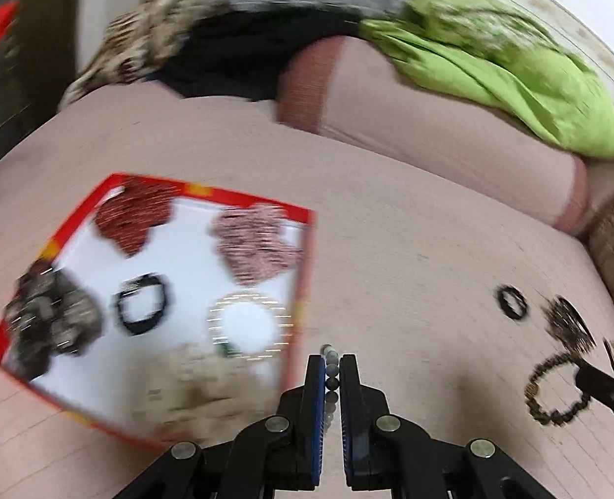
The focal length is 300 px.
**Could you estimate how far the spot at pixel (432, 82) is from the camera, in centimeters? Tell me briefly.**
In camera coordinates, the spot at pixel (432, 82) has a depth of 48 centimeters.

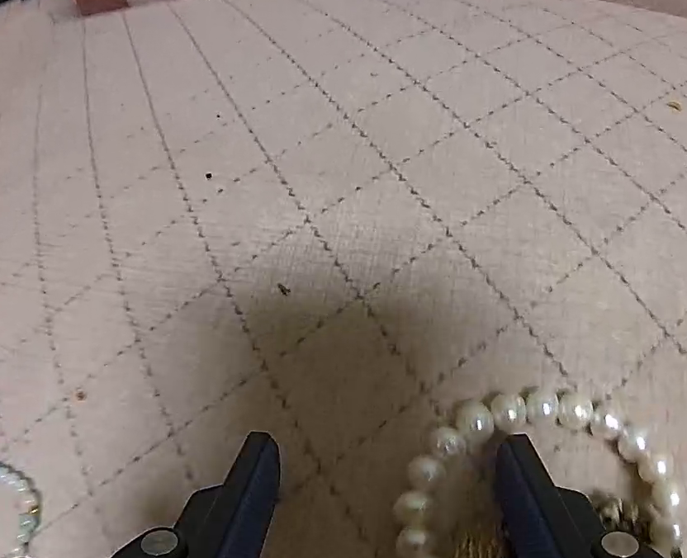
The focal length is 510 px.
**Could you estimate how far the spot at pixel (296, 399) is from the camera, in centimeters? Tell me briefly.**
In camera coordinates, the spot at pixel (296, 399) has a depth of 13 centimeters.

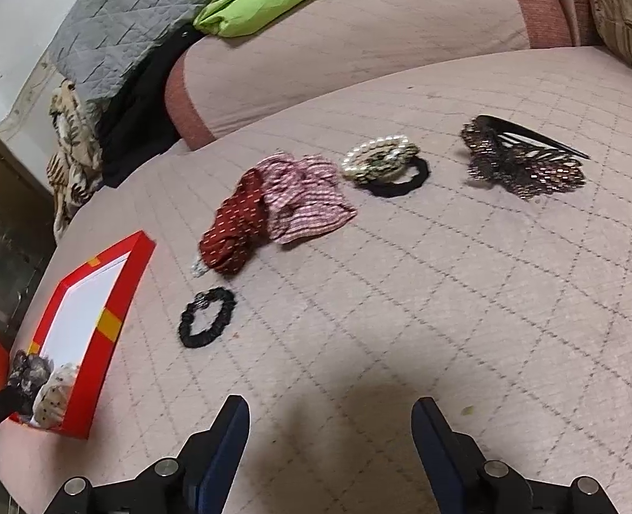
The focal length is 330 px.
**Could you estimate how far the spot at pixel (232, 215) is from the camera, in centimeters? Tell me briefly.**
In camera coordinates, the spot at pixel (232, 215) has a depth of 25 centimeters.

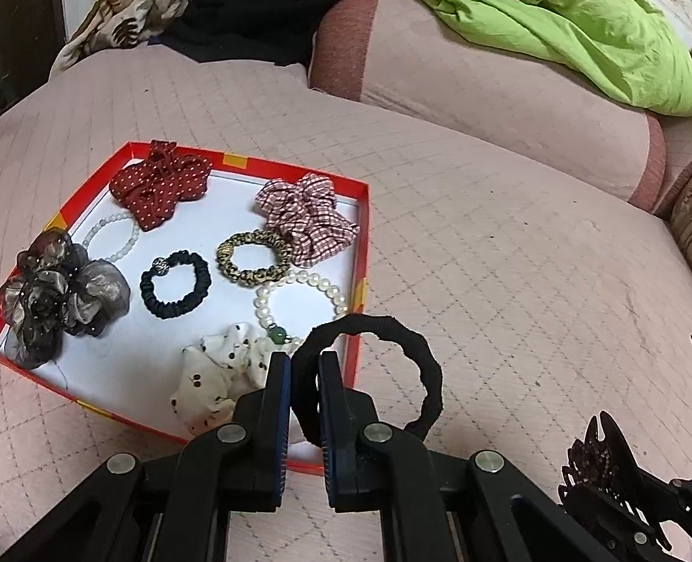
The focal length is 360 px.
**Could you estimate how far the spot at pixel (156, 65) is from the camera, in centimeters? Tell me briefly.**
In camera coordinates, the spot at pixel (156, 65) has a depth of 50 centimeters.

